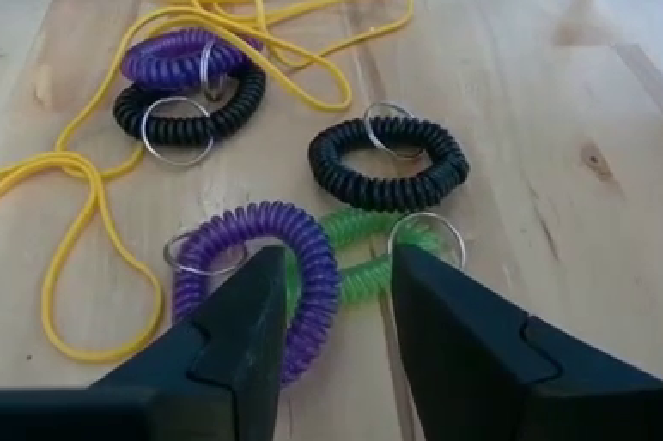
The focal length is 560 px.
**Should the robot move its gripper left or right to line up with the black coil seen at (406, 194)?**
Right

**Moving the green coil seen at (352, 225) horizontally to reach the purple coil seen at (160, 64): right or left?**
Left

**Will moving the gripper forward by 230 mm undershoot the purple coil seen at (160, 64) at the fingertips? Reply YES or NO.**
NO

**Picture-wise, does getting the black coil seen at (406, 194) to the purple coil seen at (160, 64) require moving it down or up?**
Up

